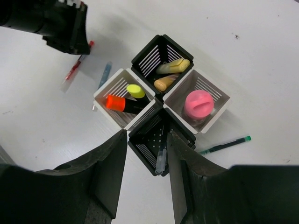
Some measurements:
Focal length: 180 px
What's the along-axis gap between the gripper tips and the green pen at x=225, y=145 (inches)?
4
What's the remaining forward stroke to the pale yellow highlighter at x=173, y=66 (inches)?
7
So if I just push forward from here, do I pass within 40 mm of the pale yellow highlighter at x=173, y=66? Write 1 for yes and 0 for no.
0
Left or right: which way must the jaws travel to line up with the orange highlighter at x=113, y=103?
left
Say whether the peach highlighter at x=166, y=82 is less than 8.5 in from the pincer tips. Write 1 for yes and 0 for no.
1
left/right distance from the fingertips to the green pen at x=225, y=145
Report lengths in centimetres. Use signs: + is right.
15
